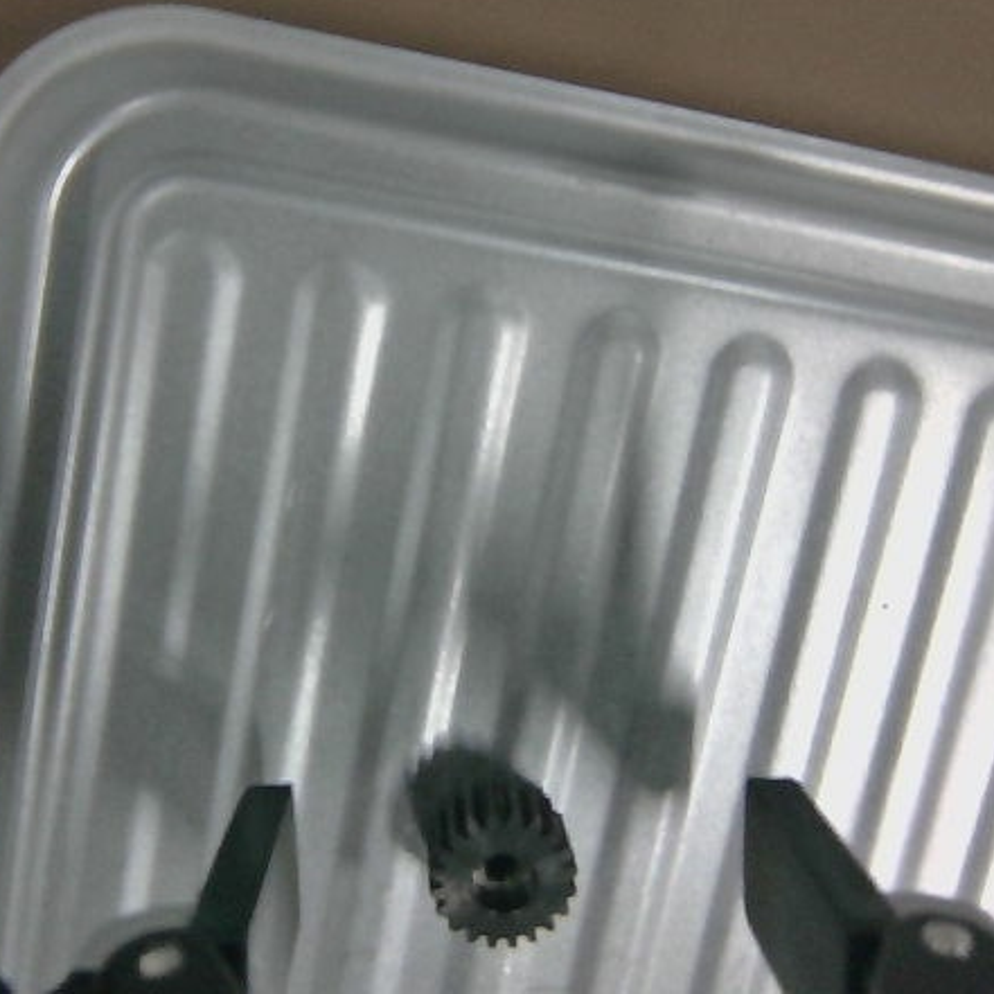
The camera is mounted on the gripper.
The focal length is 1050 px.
If you want to line up with the tray located at (30, 161), is it a left or a right move? Tell me briefly.
Answer: Left for the tray located at (30, 161).
What's the spacing between the jaw tips and the bearing gear located at (492, 871), in cm? Tell me briefly.
Answer: That's about 1.0 cm.
Vertical misalignment, gripper frame, to the tray located at (30, 161): how much and which way, in cm? Tell me briefly.
Answer: The tray located at (30, 161) is 9.8 cm up.
